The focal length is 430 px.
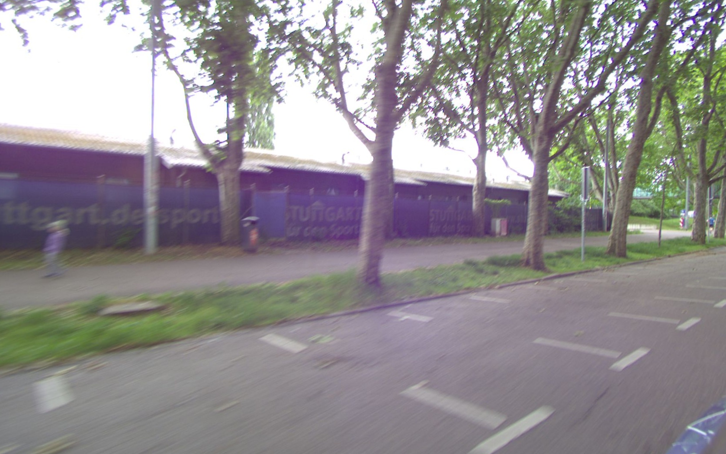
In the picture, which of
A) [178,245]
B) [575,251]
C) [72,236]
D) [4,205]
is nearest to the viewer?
[4,205]

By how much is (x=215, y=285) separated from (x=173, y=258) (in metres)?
4.25

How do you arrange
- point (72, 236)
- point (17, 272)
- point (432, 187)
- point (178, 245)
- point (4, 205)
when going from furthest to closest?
point (432, 187), point (178, 245), point (72, 236), point (4, 205), point (17, 272)

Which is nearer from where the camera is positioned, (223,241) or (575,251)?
(223,241)

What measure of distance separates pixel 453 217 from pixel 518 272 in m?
11.7

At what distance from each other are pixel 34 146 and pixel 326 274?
13048 millimetres

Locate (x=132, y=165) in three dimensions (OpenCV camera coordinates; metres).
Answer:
(-9.71, -2.48, 17.85)

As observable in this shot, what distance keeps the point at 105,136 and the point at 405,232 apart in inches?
578

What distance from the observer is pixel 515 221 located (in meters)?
28.5

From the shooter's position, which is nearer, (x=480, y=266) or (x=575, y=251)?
(x=480, y=266)

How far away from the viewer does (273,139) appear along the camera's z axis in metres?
73.1

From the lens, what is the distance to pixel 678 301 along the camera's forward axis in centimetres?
810

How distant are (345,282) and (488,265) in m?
6.07

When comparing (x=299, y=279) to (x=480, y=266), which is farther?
(x=480, y=266)

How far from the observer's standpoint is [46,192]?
11.8 meters

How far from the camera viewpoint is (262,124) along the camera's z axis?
2680 inches

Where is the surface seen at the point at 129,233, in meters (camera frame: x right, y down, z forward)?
(-7.31, 0.21, 13.31)

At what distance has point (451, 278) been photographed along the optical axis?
36.8ft

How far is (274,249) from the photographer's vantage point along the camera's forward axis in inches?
581

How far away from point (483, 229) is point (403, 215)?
5.13 m

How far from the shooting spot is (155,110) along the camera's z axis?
1253 cm

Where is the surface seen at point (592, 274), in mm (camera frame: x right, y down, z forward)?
(6980, 1374, 13229)

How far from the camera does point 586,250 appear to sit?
61.4 feet
